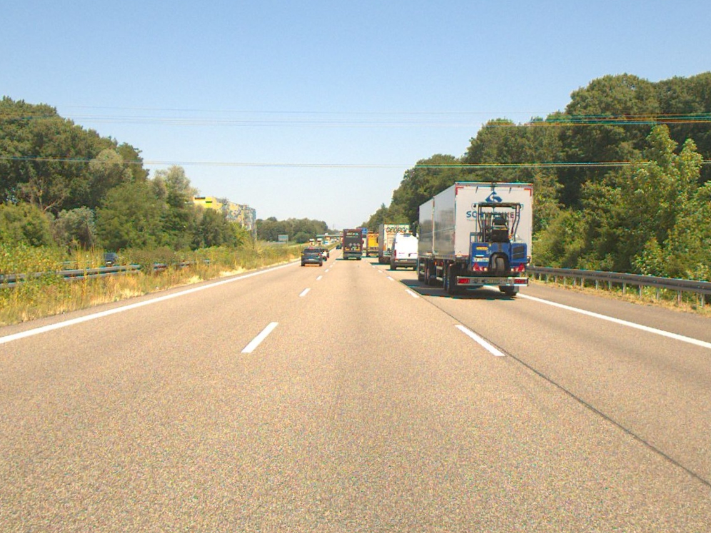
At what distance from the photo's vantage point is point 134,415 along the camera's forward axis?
932 cm

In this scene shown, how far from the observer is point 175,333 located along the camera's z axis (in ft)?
58.0

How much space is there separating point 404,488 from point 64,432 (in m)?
3.28

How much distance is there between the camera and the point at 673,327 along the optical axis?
66.9 ft

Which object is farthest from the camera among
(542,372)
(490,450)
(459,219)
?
(459,219)

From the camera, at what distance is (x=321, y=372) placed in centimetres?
1250

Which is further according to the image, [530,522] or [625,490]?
[625,490]

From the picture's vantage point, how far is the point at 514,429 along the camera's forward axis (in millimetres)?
8650

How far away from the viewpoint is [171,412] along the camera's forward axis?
9.46m

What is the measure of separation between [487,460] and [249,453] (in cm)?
176

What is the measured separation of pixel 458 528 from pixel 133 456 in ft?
9.28

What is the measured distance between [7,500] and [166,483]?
99cm

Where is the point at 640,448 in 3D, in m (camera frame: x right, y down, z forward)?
(2.23, 1.35, 7.87)

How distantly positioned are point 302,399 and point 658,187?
34241 millimetres

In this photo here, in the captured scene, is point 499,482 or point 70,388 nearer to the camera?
point 499,482

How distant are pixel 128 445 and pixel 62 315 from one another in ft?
50.1

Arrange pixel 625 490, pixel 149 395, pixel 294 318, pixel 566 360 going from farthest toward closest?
pixel 294 318 > pixel 566 360 > pixel 149 395 > pixel 625 490

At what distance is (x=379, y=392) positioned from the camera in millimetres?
10672

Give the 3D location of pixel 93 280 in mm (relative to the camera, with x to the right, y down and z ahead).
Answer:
(-7937, 393, 30757)

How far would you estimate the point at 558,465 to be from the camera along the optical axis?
7201 mm

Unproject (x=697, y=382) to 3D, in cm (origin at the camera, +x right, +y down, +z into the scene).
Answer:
(399, 130, 1176)

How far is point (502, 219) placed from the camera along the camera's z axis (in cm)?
3071

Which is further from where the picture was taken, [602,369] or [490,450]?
[602,369]
